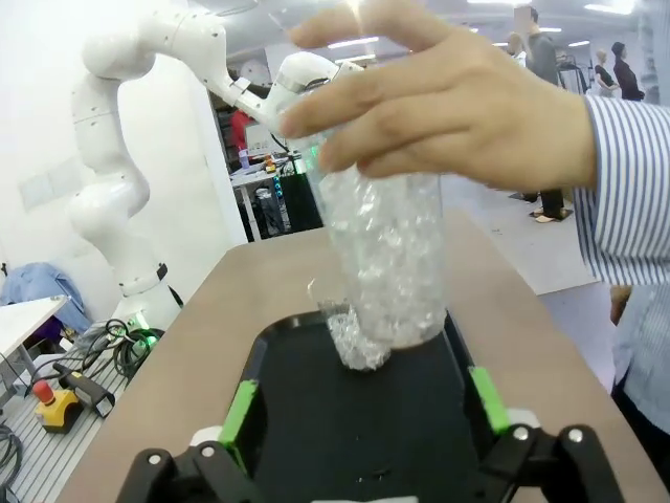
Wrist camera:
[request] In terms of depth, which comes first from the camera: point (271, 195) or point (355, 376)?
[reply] point (355, 376)
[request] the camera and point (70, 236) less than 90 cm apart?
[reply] No
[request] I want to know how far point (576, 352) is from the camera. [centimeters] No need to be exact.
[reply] 33
